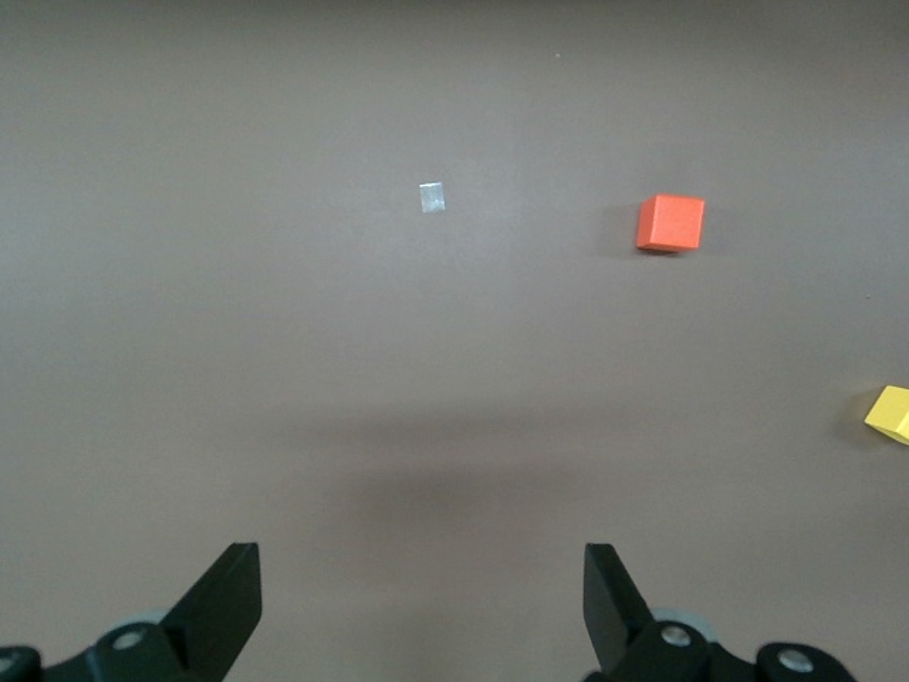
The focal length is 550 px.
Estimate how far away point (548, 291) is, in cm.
59.7
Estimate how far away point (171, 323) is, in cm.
60.0
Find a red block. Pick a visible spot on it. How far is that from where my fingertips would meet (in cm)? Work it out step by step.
Where the fingertips would meet: pixel (424, 555), depth ~ 16.4 cm
Red block: pixel (671, 220), depth ~ 53.9 cm
Forward = object depth - fingertip depth = 53.9 - 16.4 = 37.5 cm
Right of the fingertips ~ 21.9 cm
Down from the fingertips ~ -18.6 cm
Distance = sqrt(forward**2 + right**2 + down**2) = sqrt(37.5**2 + 21.9**2 + (-18.6)**2) = 47.2 cm
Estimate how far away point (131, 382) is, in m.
0.609
